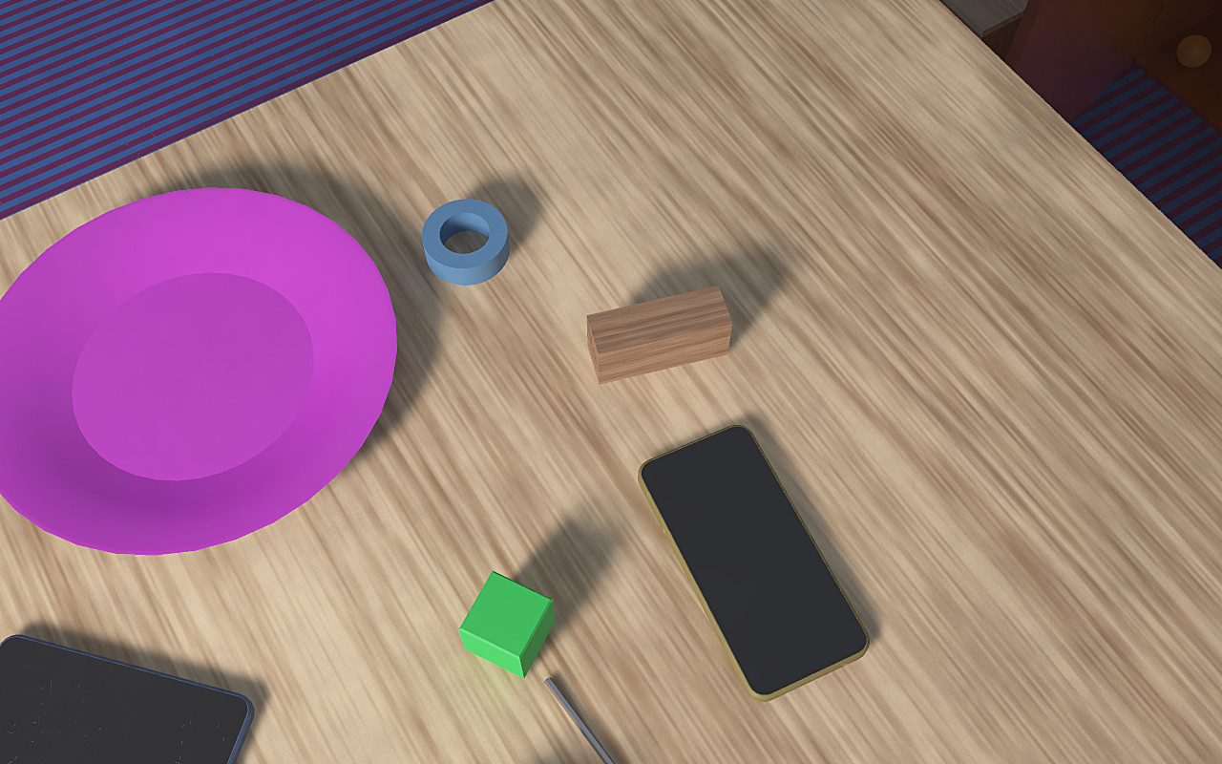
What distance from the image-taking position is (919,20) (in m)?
0.91

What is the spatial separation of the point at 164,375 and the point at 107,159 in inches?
40.09

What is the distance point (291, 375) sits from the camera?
76.5cm

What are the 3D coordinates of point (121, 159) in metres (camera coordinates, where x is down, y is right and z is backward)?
(-0.293, -0.646, -1.659)

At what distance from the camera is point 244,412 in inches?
29.64

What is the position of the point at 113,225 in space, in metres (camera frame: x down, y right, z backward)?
(-0.100, -0.318, -0.801)

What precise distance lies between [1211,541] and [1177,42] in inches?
49.49

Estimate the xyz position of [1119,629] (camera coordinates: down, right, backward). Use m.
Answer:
(0.136, 0.280, -0.690)

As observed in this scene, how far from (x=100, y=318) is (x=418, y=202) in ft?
0.70

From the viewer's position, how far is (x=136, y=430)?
74.7 centimetres

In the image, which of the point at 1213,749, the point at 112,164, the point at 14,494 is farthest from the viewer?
the point at 112,164

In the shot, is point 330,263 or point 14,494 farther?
point 330,263

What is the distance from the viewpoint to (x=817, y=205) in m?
0.83

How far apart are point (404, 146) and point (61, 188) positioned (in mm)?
972

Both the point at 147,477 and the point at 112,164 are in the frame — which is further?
the point at 112,164

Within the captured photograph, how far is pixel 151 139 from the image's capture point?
1.68 meters

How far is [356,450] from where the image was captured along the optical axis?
720 mm

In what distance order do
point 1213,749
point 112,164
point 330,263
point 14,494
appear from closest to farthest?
point 1213,749, point 14,494, point 330,263, point 112,164

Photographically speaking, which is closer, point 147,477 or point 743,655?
point 743,655

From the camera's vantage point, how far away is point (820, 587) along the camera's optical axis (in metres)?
0.69

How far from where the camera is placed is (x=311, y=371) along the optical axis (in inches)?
30.17

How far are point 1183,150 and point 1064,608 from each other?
1175 millimetres

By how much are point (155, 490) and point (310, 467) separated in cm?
9.2
